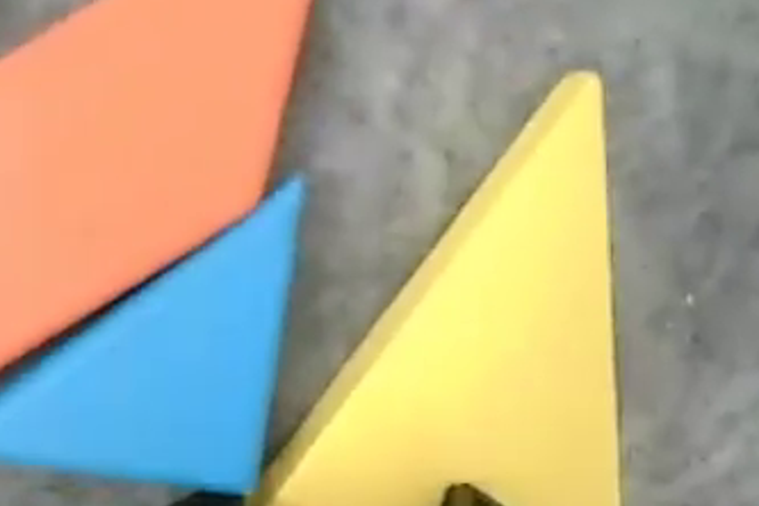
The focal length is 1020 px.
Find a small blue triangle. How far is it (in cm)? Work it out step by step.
Pixel: (144, 372)
Edges: (113, 308), (246, 493)
Size in pixels = sqrt((246 - 113)**2 + (493 - 308)**2) = 228 px
Real size ~ 2.6 cm
Distance = focal length * real size / size in pixels = 1020 * 2.6 / 228 = 11.6 cm
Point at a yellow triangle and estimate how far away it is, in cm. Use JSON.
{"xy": [486, 356], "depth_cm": 12.3}
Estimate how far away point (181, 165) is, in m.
0.106
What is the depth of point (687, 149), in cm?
12.8
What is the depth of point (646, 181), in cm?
12.8
